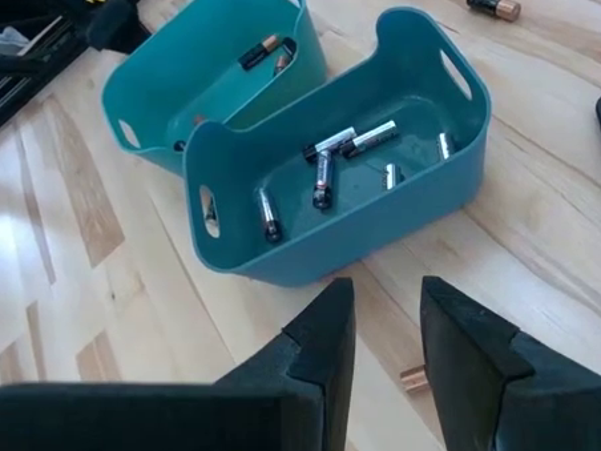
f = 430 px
| further back: the spot at pixel [545, 274] or the spot at pixel [225, 230] | The spot at pixel [225, 230] |
| 3D dist the spot at pixel [524, 318] to the spot at pixel [225, 230] | 212 millimeters |
| sensor-to-spot at pixel [580, 59] distance | 300 millimeters |
| farther from viewpoint the spot at pixel [335, 429] vs the spot at pixel [592, 293] | The spot at pixel [592, 293] |
| distance camera to the spot at pixel [524, 318] | 247 millimeters |
| direct distance the spot at pixel [580, 59]–the spot at pixel [592, 293] | 180 millimeters |
